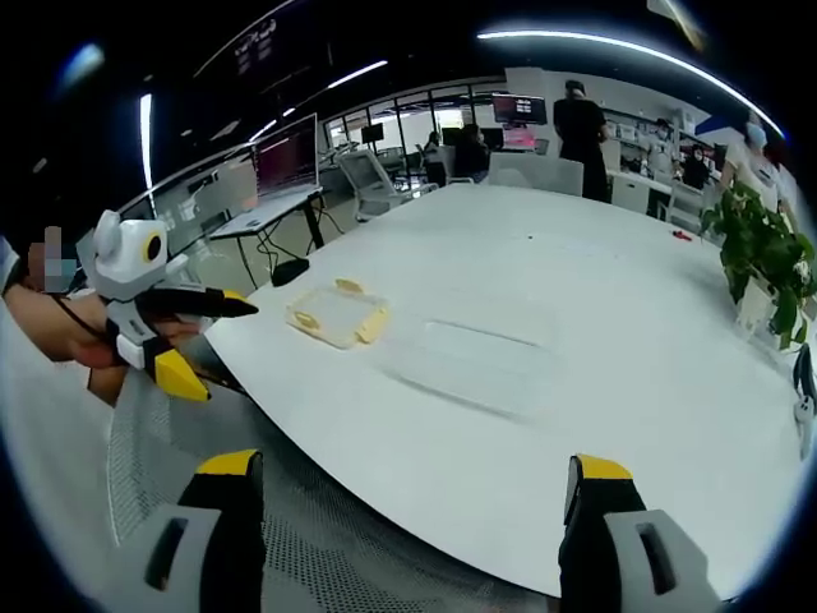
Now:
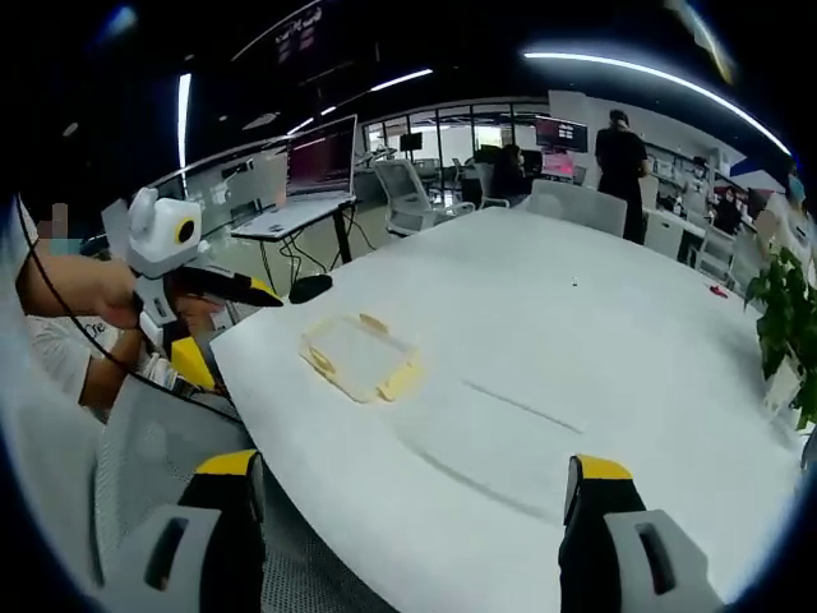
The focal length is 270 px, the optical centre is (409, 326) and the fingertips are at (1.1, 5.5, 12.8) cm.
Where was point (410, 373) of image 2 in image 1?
[382, 318]
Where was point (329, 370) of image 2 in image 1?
[314, 327]
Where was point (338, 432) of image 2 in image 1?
[326, 374]
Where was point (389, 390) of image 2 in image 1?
[367, 333]
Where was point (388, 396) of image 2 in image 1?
[366, 339]
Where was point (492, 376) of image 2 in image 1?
[457, 312]
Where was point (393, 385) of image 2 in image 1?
[369, 328]
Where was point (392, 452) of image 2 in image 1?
[374, 381]
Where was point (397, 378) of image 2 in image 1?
[372, 322]
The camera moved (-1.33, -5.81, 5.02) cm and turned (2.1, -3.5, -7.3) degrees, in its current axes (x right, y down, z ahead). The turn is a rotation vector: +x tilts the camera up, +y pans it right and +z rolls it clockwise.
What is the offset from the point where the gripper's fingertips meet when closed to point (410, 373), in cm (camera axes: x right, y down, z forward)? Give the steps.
Match in image 1: (382, 318)
Lens distortion: small
With the camera's turn undone = (382, 318) rotated by (-2.1, 3.5, 7.3) degrees = (399, 326)
Shift in y = 326 − 373 = -47 px
Pixels from centre = 326 − 326 = 0 px
Depth = (focal length × move down − pixels from centre × move ahead) ÷ shift = (270 × (-5.81) − 0 × 5.02) ÷ (-47) = (-1568.7 − 0) ÷ (-47) = -1568.7 ÷ (-47) = 33.4 cm
Right of the camera ≈ 0.0 cm
Down from the camera ≈ 5.9 cm
Offset = (right, down, depth) − fingertips = (0.0, 5.9, 33.4) − (1.1, 5.5, 12.8) = (-1.1, 0.4, 20.6) cm
Would closing now pinch that exact spot? no
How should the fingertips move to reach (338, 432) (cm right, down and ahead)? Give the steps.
Match in image 1: (326, 374)
Lens distortion: too large to triangulate
Depth ≈ 27.7 cm
Right of the camera ≈ -7.9 cm
Down from the camera ≈ 11.8 cm
Offset = (right, down, depth) − fingertips = (-7.9, 11.8, 27.7) − (1.1, 5.5, 12.8) = (-9.0, 6.3, 14.9) cm
Would closing now pinch that exact spot? no
